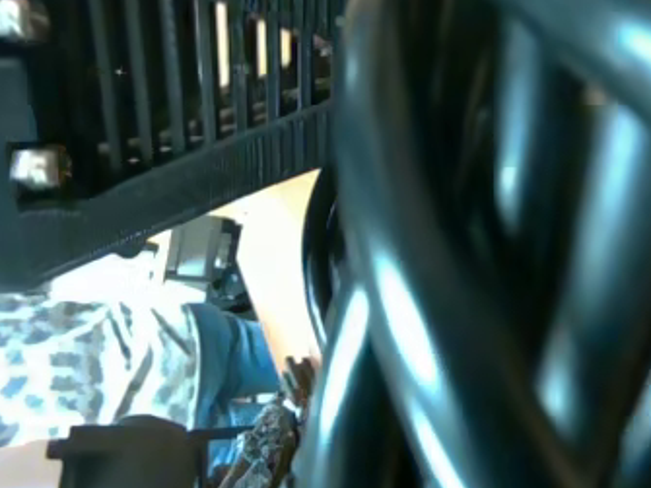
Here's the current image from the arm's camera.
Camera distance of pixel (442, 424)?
0.064 metres
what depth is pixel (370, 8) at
0.078 metres
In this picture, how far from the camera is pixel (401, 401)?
0.068 metres
